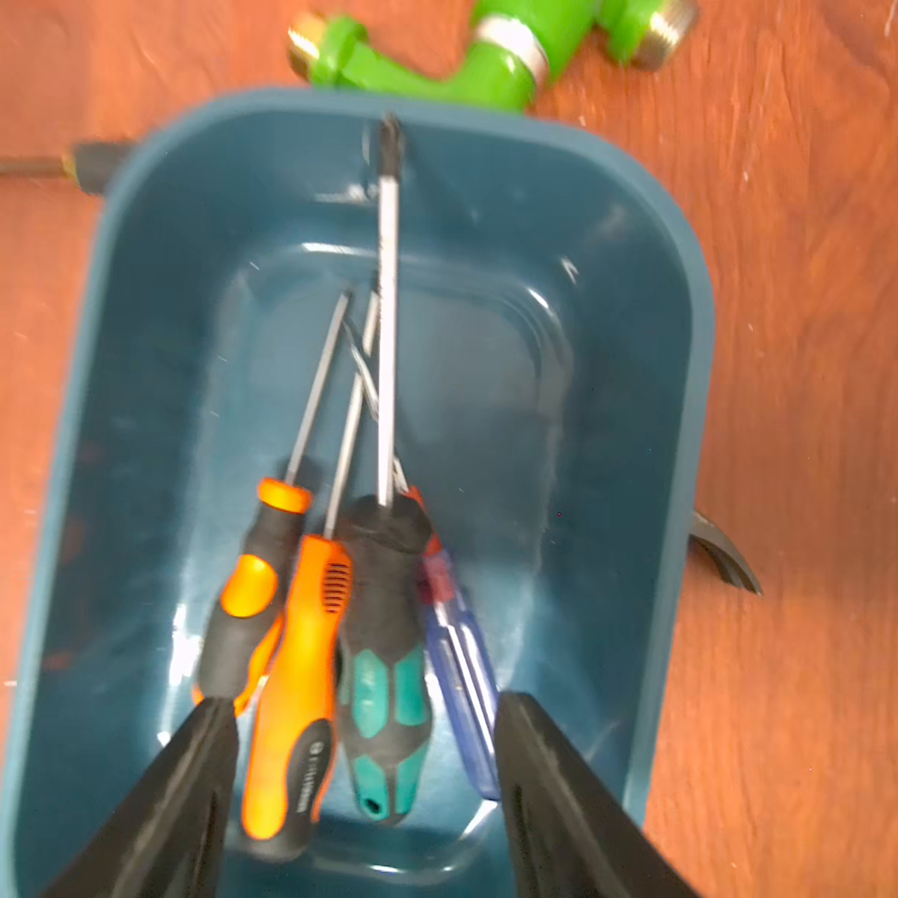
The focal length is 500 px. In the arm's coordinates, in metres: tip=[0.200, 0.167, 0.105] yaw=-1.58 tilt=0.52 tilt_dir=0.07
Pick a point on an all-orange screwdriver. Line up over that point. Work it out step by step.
All-orange screwdriver: at (298, 700)
Where the gripper would land: (389, 626)
Gap right in the image ≈ -0.028 m
Gap up in the image ≈ -0.020 m
Image right, in the arm's axes = (cos(yaw), sin(yaw)) = (cos(-1.58), sin(-1.58)) = (-0.009, -1.000)
Image up, in the arm's axes = (-sin(yaw), cos(yaw)) = (1.000, -0.009)
Move = gap right * image right + gap up * image up = -0.028 * (-0.009, -1.000) + (-0.020) * (1.000, -0.009) = (-0.020, 0.028) m
Target = tip + move = (0.200, 0.167) + (-0.020, 0.028) = (0.180, 0.195) m
Distance to move = sqrt((-0.020)^2 + 0.028^2) = 0.034 m
Lined up before moving (within 0.02 m)? 0.034 >= 0.02, so no
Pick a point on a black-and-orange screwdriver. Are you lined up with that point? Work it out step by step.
Black-and-orange screwdriver: at (248, 605)
Where the gripper would land: (389, 626)
Gap right in the image ≈ -0.048 m
Gap up in the image ≈ 0.005 m
Image right, in the arm's axes = (cos(yaw), sin(yaw)) = (cos(-1.58), sin(-1.58)) = (-0.009, -1.000)
Image up, in the arm's axes = (-sin(yaw), cos(yaw)) = (1.000, -0.009)
Move = gap right * image right + gap up * image up = -0.048 * (-0.009, -1.000) + 0.005 * (1.000, -0.009) = (0.005, 0.048) m
Target = tip + move = (0.200, 0.167) + (0.005, 0.048) = (0.205, 0.215) m
Distance to move = sqrt(0.005^2 + 0.048^2) = 0.048 m
Lined up (within 0.02 m)? 0.048 >= 0.02, so no
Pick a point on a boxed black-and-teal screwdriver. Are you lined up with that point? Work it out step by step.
Boxed black-and-teal screwdriver: at (382, 670)
Where the gripper would land: (389, 626)
Gap right in the image ≈ -0.002 m
Gap up in the image ≈ -0.012 m
Image right, in the arm's axes = (cos(yaw), sin(yaw)) = (cos(-1.58), sin(-1.58)) = (-0.009, -1.000)
Image up, in the arm's axes = (-sin(yaw), cos(yaw)) = (1.000, -0.009)
Move = gap right * image right + gap up * image up = -0.002 * (-0.009, -1.000) + (-0.012) * (1.000, -0.009) = (-0.012, 0.002) m
Target = tip + move = (0.200, 0.167) + (-0.012, 0.002) = (0.188, 0.169) m
Distance to move = sqrt((-0.012)^2 + 0.002^2) = 0.012 m
Lined up (within 0.02 m)? 0.012 < 0.02, so yes
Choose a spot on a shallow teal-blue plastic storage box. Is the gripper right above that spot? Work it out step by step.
Shallow teal-blue plastic storage box: at (676, 310)
Where the gripper would land: (389, 626)
Gap right in the image ≈ 0.075 m
Gap up in the image ≈ 0.085 m
Image right, in the arm's axes = (cos(yaw), sin(yaw)) = (cos(-1.58), sin(-1.58)) = (-0.009, -1.000)
Image up, in the arm's axes = (-sin(yaw), cos(yaw)) = (1.000, -0.009)
Move = gap right * image right + gap up * image up = 0.075 * (-0.009, -1.000) + 0.085 * (1.000, -0.009) = (0.084, -0.076) m
Target = tip + move = (0.200, 0.167) + (0.084, -0.076) = (0.284, 0.091) m
Distance to move = sqrt(0.084^2 + (-0.076)^2) = 0.113 m
Lined up (within 0.02 m)? 0.113 >= 0.02, so no
